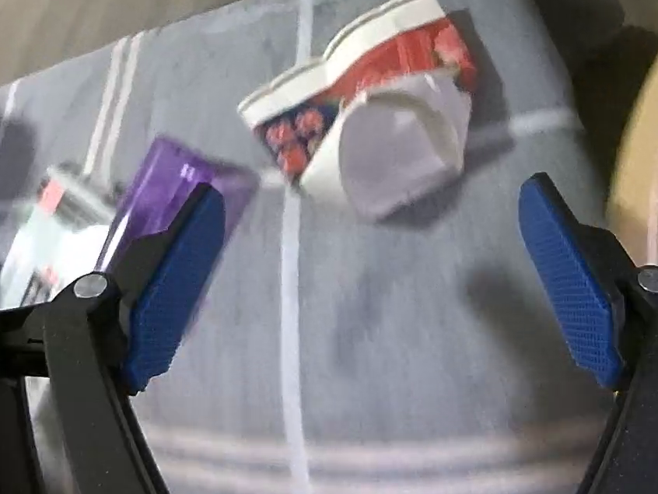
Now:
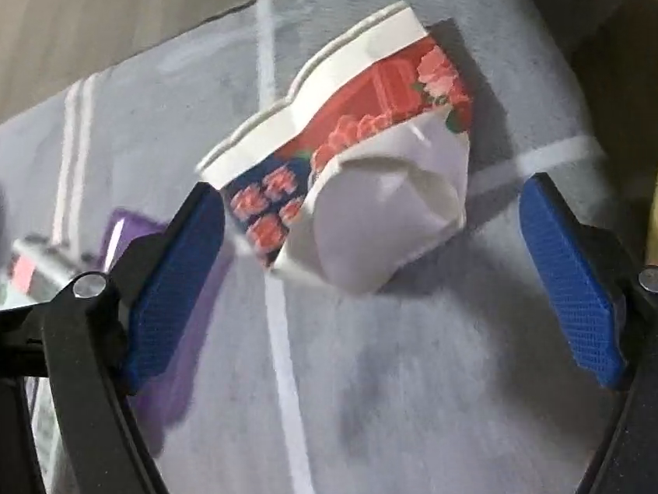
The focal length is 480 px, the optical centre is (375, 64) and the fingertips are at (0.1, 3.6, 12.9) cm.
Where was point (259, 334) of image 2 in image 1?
[270, 257]
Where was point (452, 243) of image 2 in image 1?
[450, 187]
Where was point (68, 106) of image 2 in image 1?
[114, 57]
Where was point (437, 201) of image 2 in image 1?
[441, 143]
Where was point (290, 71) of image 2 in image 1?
[326, 38]
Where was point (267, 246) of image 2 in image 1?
[294, 166]
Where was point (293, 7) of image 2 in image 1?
out of view
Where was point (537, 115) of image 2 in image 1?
[529, 89]
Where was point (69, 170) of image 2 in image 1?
[109, 110]
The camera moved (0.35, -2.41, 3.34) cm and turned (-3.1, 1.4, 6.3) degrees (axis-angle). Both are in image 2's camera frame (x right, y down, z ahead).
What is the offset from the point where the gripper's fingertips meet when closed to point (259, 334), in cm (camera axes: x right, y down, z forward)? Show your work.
In image 1: (270, 257)
Lens distortion: too large to triangulate
Depth ≈ 14.8 cm
Right of the camera ≈ -4.1 cm
Down from the camera ≈ 9.6 cm
Offset = (right, down, depth) - fingertips = (-4.1, 9.6, 14.8) - (0.1, 3.6, 12.9) = (-4.2, 6.0, 1.9) cm
Would the fingertips close on that exact spot? no
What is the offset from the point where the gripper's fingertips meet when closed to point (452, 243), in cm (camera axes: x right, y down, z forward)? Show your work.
In image 1: (450, 187)
Lens distortion: too large to triangulate
Depth ≈ 14.4 cm
Right of the camera ≈ 2.4 cm
Down from the camera ≈ 5.7 cm
Offset = (right, down, depth) - fingertips = (2.4, 5.7, 14.4) - (0.1, 3.6, 12.9) = (2.3, 2.1, 1.5) cm
Would the fingertips close on that exact spot? no
